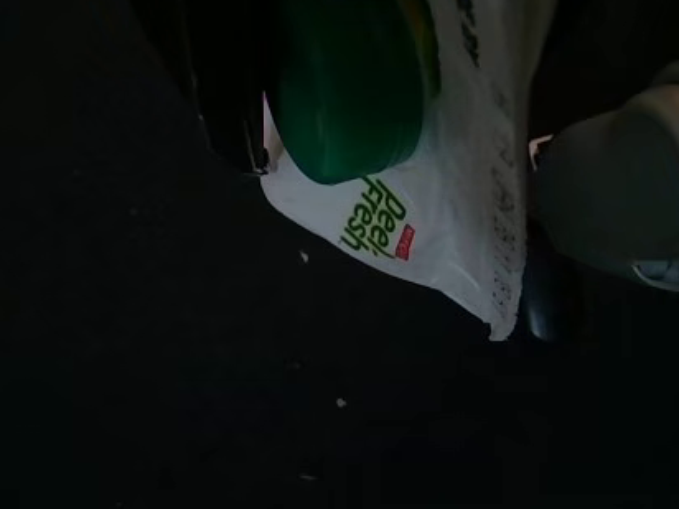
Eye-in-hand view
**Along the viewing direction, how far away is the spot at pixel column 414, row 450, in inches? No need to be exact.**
21 inches.

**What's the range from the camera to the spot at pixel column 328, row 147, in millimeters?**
79 millimeters.

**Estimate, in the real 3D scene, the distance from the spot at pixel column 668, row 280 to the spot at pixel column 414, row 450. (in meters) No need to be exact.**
0.28 meters.

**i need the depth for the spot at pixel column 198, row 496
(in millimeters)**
556 millimeters.

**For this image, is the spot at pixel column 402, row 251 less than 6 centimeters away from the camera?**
Nope.

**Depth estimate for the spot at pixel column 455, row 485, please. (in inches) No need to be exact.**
21 inches.

